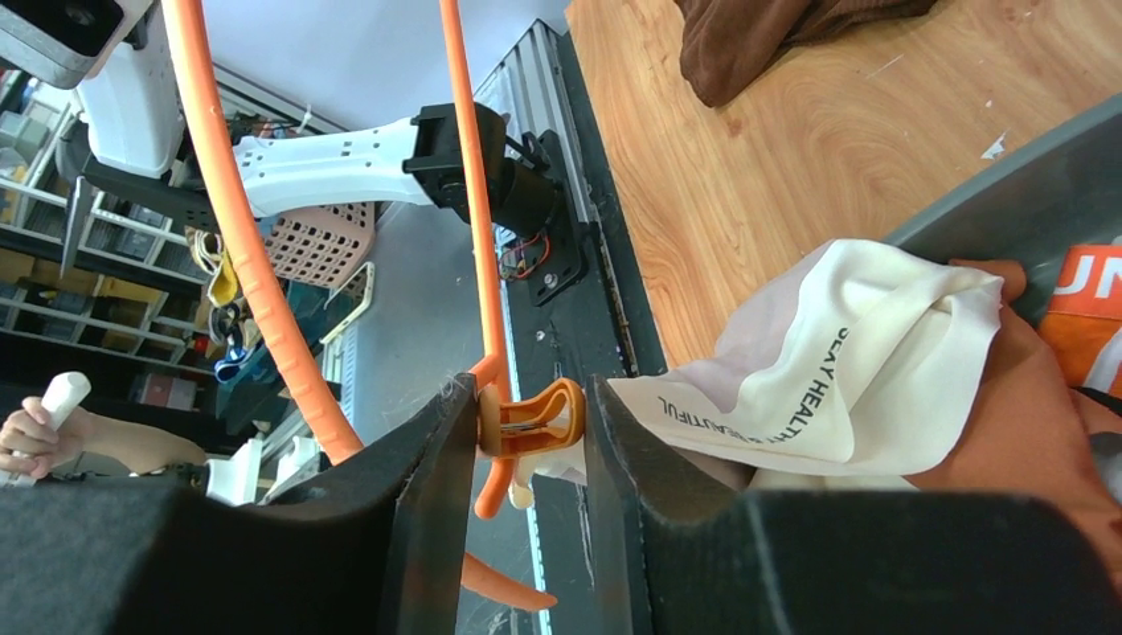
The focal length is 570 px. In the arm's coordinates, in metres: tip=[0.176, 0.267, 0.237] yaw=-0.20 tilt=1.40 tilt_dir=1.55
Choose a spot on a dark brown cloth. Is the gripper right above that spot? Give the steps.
Dark brown cloth: at (737, 32)
Spot straight below the gripper: (783, 463)
Error right in the image ≈ -0.004 m
Error up in the image ≈ 0.318 m
Image right, in the arm's axes = (cos(yaw), sin(yaw)) = (cos(-0.20), sin(-0.20)) = (0.980, -0.199)
Image up, in the arm's axes = (-sin(yaw), cos(yaw)) = (0.199, 0.980)
Move = error right × image right + error up × image up = -0.004 × (0.980, -0.199) + 0.318 × (0.199, 0.980) = (0.059, 0.312) m
Goal = tip + move = (0.176, 0.267) + (0.059, 0.312) = (0.235, 0.579) m
Distance to move = √(0.059² + 0.312²) = 0.318 m
Lined up (within 0.02 m)? 0.318 ≥ 0.02, so no
